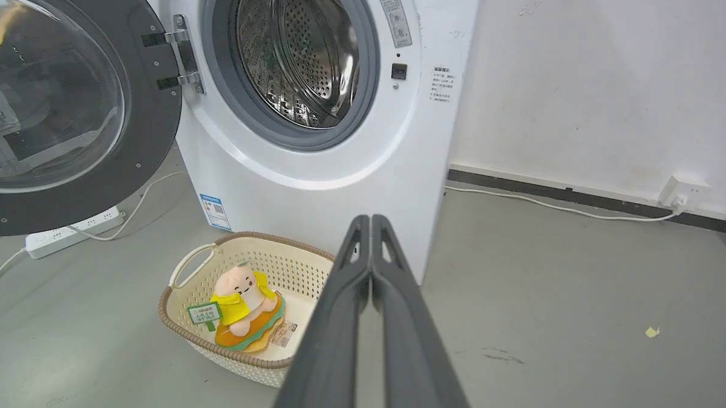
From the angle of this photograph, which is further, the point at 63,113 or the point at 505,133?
the point at 505,133

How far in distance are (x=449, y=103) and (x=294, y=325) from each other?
0.523 metres

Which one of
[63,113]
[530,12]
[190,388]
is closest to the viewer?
[63,113]

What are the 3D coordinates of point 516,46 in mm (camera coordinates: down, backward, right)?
(-436, -809, 423)

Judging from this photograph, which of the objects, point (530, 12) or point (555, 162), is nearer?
point (530, 12)

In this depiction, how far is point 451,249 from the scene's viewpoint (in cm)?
82.8

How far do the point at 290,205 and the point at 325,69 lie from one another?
0.436 metres

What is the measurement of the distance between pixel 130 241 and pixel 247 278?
539 mm

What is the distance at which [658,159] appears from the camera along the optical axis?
32.82 inches

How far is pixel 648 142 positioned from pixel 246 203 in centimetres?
111.9

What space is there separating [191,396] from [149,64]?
59.3 centimetres

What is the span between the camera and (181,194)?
40.71 inches

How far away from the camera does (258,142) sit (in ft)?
2.063

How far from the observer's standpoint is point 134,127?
1.727 feet

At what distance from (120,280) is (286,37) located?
0.735 meters

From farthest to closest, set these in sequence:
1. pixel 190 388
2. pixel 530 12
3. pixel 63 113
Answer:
pixel 530 12, pixel 190 388, pixel 63 113

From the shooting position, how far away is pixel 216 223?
82.2 centimetres

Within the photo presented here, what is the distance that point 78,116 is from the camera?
1.511 ft

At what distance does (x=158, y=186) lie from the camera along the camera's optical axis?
3.515ft

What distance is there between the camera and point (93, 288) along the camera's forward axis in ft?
2.309

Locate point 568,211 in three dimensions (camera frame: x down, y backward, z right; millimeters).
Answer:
(24, -965, 677)

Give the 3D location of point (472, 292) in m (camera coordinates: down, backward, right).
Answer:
(0.213, -0.709, 0.262)

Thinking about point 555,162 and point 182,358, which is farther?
point 555,162
